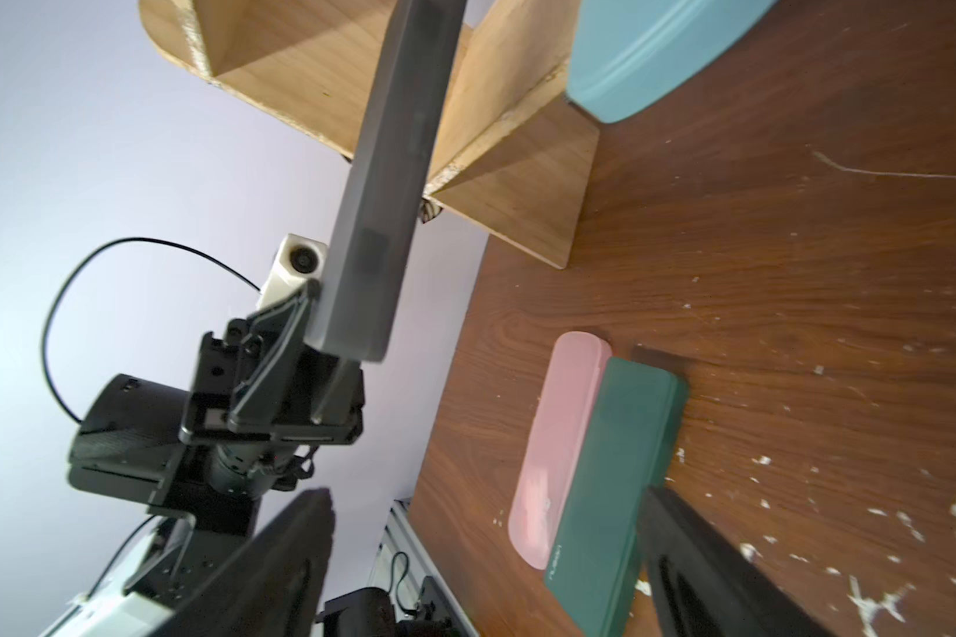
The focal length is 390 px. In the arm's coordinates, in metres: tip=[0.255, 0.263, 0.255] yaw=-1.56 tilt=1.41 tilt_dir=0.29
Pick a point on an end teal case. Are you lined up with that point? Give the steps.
End teal case: at (592, 570)
Spot straight below the gripper: (923, 612)
Offset right in the image ≈ -0.179 m
Offset up in the image ≈ 0.044 m
Image right, in the arm's axes = (cos(yaw), sin(yaw)) = (cos(-1.56), sin(-1.56)) = (0.011, -1.000)
Image up, in the arm's axes = (-sin(yaw), cos(yaw)) = (1.000, 0.011)
Move = offset right × image right + offset up × image up = -0.179 × (0.011, -1.000) + 0.044 × (1.000, 0.011) = (0.042, 0.179) m
Goal = tip + move = (0.255, 0.263) + (0.042, 0.179) = (0.297, 0.442) m
Distance to move = √(0.042² + 0.179²) = 0.184 m
Lined up (within 0.02 m)? 0.184 ≥ 0.02, so no
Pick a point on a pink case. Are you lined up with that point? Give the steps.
Pink case: at (581, 351)
Spot straight below the gripper: (923, 612)
Offset right in the image ≈ -0.144 m
Offset up in the image ≈ 0.224 m
Image right, in the arm's axes = (cos(yaw), sin(yaw)) = (cos(-1.56), sin(-1.56)) = (0.011, -1.000)
Image up, in the arm's axes = (-sin(yaw), cos(yaw)) = (1.000, 0.011)
Move = offset right × image right + offset up × image up = -0.144 × (0.011, -1.000) + 0.224 × (1.000, 0.011) = (0.222, 0.146) m
Goal = tip + move = (0.255, 0.263) + (0.222, 0.146) = (0.477, 0.409) m
Distance to move = √(0.222² + 0.146²) = 0.266 m
Lined up (within 0.02 m)? 0.266 ≥ 0.02, so no
